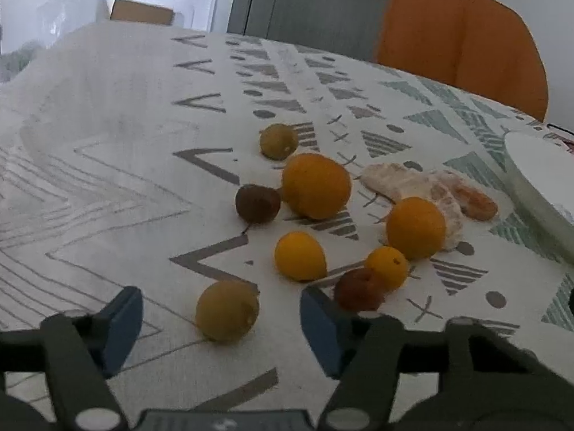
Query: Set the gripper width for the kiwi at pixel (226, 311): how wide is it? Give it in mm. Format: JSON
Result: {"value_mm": 27}
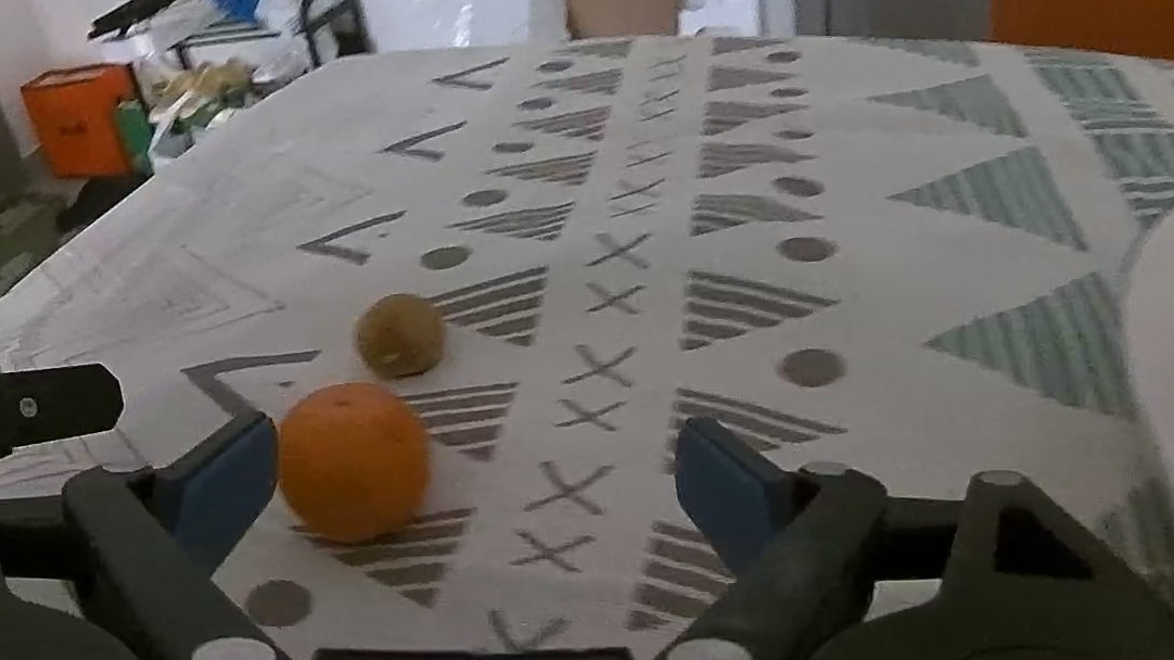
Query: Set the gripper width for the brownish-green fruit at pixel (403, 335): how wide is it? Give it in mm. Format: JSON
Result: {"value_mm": 29}
